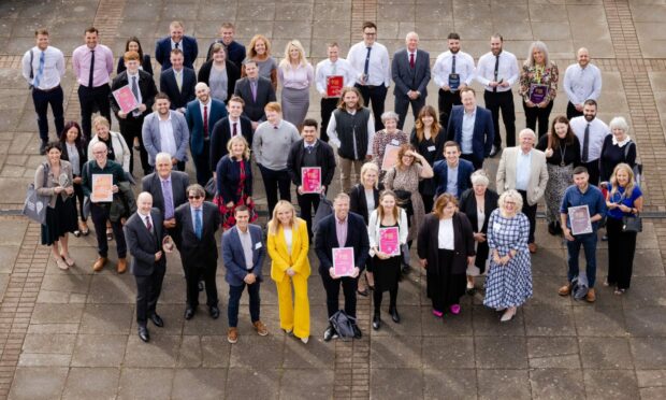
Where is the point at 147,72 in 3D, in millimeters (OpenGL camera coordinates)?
(-2512, 1726, -17484)

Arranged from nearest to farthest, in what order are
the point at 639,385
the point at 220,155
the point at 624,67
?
the point at 639,385 < the point at 220,155 < the point at 624,67

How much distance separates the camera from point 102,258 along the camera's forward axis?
15.8 m

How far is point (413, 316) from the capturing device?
14.9 m

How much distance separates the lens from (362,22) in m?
21.2

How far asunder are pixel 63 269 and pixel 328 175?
343 centimetres

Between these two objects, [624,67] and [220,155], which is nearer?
[220,155]

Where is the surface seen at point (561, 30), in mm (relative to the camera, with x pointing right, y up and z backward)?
(3678, 2726, -20781)

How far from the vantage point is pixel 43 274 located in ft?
51.4

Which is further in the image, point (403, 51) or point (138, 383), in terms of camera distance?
point (403, 51)

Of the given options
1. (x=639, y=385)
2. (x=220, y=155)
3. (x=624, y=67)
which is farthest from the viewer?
(x=624, y=67)

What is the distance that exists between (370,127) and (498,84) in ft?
7.64

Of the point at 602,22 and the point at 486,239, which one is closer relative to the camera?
the point at 486,239

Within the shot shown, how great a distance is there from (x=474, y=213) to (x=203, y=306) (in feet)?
10.9

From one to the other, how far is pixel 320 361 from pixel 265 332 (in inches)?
31.3

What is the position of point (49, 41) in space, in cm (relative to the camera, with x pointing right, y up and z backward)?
(-459, 257, -2092)

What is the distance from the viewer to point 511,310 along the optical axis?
14.7 meters

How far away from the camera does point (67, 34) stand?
69.1ft

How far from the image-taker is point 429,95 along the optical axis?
62.8ft

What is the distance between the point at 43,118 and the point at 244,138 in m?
3.86

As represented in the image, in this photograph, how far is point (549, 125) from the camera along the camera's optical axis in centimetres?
1839

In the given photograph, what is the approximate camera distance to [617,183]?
48.4ft

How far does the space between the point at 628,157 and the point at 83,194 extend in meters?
6.75
